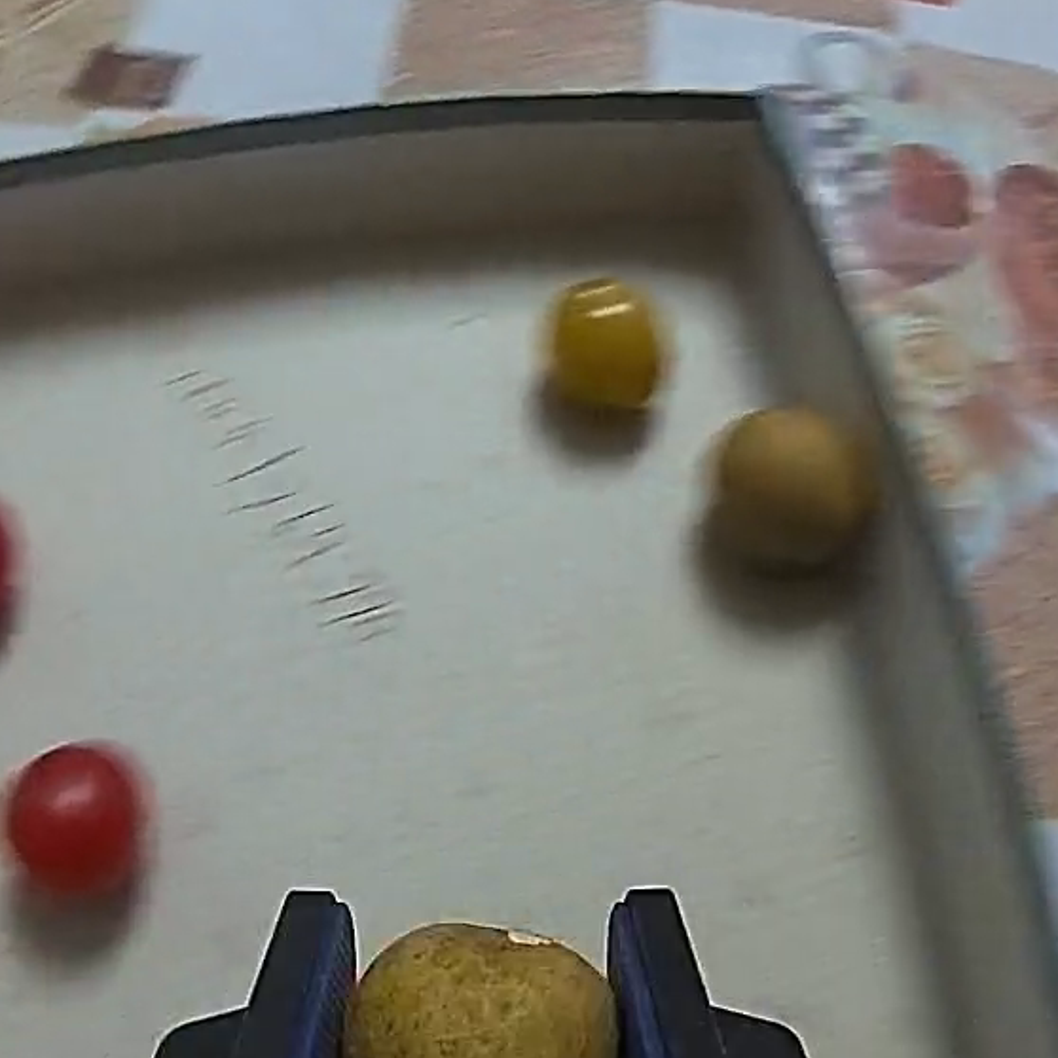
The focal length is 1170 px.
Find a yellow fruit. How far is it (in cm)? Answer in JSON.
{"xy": [600, 340], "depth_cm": 19.5}
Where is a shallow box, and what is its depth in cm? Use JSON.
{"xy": [207, 175], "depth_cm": 19.9}
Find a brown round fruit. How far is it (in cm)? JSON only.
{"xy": [482, 1041], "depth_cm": 10.1}
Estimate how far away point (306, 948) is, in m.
0.11
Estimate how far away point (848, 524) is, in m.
0.18
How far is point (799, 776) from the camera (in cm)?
18.6
